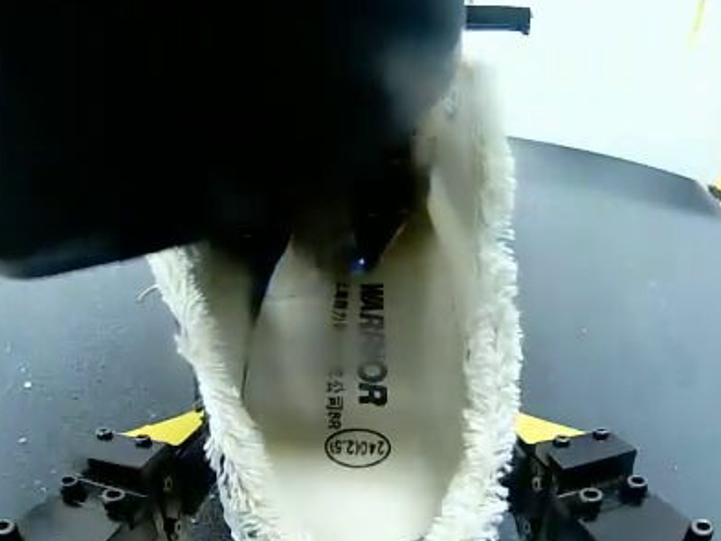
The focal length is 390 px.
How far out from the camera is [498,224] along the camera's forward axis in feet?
0.291

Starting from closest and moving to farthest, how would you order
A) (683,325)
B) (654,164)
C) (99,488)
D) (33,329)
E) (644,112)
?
(99,488) < (33,329) < (683,325) < (644,112) < (654,164)

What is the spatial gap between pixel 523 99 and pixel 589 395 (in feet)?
0.831

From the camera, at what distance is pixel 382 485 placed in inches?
3.35

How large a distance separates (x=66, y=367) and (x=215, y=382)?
0.314 feet

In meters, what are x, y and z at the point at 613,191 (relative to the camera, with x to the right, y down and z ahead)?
(0.207, -0.065, 0.264)

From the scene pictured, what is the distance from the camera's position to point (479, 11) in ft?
0.255

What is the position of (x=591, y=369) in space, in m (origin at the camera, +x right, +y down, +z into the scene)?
(0.101, 0.043, 0.144)

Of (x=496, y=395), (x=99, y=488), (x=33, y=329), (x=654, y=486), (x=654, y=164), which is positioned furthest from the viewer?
(x=654, y=164)

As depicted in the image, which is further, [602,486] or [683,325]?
[683,325]

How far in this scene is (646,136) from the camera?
0.987 feet

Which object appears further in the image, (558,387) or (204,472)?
(558,387)

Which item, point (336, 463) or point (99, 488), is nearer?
point (99, 488)

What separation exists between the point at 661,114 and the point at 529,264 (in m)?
0.284

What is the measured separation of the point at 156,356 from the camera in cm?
13.3

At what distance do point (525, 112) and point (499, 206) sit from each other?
26.5 cm

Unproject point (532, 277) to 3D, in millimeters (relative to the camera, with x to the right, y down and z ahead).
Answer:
(87, 3, 183)

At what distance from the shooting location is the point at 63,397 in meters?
0.113

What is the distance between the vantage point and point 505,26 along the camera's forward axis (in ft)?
0.254

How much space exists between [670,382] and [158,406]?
22.4cm

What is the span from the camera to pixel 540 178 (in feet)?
0.849

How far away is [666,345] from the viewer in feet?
0.507

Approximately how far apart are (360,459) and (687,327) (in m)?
0.204
